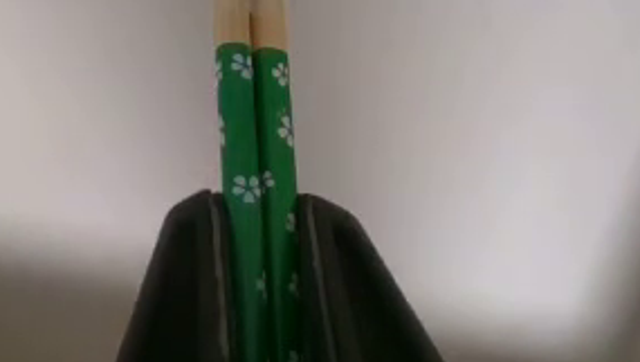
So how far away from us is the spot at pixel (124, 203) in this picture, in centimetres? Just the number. 30.5
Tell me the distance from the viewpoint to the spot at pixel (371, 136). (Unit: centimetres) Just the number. 31.0
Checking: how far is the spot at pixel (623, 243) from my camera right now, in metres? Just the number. 0.333
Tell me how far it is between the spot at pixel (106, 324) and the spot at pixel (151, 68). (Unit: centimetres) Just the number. 11.7
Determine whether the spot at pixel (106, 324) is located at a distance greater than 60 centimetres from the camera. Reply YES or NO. NO
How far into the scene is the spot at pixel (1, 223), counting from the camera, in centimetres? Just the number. 30.1
